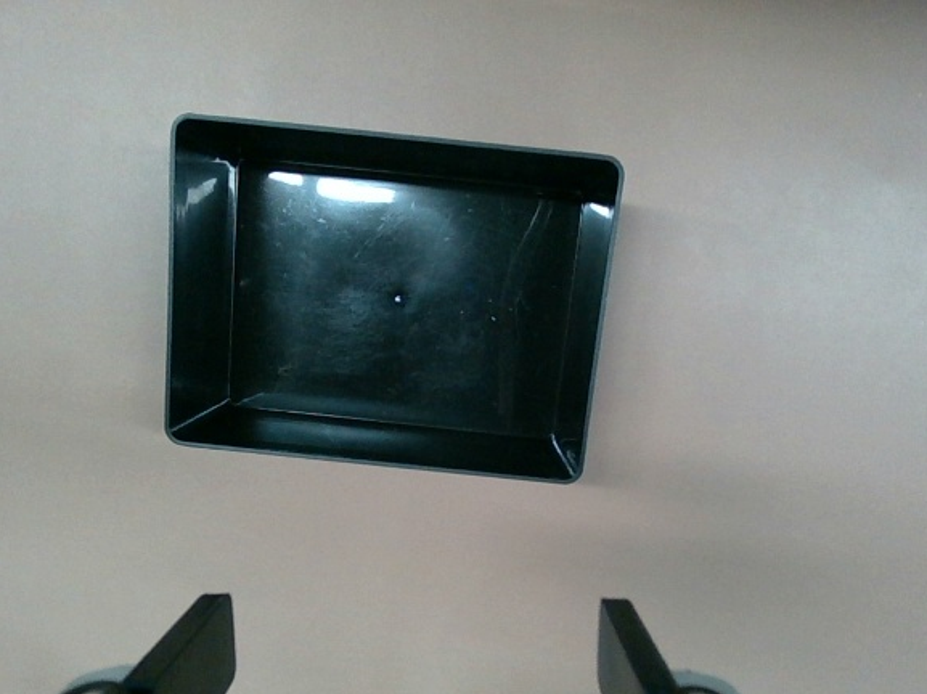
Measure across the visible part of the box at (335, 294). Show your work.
Physical size ≈ 33.3 cm
Edges: (168, 278), (602, 321)
Size in the image = sqrt((602 - 168)^2 + (321 - 278)^2) = 436 px
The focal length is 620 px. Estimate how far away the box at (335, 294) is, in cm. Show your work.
Distance from the camera = focal length * physical size / size in the image = 620 * 33.3 / 436 = 47.4 cm
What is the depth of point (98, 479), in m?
0.579
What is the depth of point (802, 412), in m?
0.561
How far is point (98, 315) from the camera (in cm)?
55.8
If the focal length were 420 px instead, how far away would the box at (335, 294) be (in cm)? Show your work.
Distance from the camera = focal length * physical size / size in the image = 420 * 33.3 / 436 = 32.1 cm
